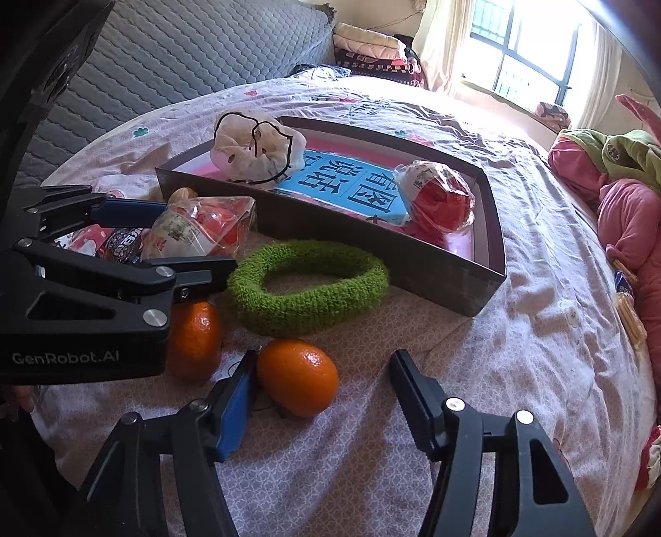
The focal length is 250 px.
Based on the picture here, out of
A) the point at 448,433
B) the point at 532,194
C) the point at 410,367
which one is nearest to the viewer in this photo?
the point at 448,433

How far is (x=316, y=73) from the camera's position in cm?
72.8

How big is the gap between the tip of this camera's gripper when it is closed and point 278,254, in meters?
0.062

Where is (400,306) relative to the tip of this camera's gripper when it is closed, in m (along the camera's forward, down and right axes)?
(0.015, -0.026, 0.041)

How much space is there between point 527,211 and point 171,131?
23.67 inches

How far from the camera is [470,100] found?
1716 millimetres

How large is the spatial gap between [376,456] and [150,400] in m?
0.113

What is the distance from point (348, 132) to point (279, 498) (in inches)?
15.00

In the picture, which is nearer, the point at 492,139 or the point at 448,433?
the point at 448,433

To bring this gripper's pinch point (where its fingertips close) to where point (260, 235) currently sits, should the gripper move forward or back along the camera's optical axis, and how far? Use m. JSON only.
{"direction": "forward", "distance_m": 0.047}

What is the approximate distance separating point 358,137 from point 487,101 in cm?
265.5

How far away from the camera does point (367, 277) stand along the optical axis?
122 millimetres

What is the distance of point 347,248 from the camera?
0.141m

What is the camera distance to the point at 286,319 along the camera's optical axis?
102 mm

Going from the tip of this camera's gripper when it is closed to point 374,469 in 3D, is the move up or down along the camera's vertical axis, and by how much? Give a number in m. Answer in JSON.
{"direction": "down", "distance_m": 0.042}

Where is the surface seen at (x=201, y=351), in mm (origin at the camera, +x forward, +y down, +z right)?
(100, 28, -56)

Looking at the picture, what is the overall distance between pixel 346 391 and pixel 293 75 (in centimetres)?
105.3

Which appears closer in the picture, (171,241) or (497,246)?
(171,241)

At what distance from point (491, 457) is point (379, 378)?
3.02 inches

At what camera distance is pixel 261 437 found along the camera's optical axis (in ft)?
0.319

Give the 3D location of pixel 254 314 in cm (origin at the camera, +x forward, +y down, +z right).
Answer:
(10.1, 1.0, -3.0)

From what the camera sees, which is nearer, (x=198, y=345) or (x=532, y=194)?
(x=198, y=345)

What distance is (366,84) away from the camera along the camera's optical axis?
2.470 feet

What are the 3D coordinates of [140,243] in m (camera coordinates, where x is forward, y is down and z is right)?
(0.138, -0.032, -0.129)

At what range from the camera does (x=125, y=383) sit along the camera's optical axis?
97 millimetres

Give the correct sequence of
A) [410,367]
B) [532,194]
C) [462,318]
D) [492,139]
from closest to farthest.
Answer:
[410,367], [462,318], [532,194], [492,139]

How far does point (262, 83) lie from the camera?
0.603 meters
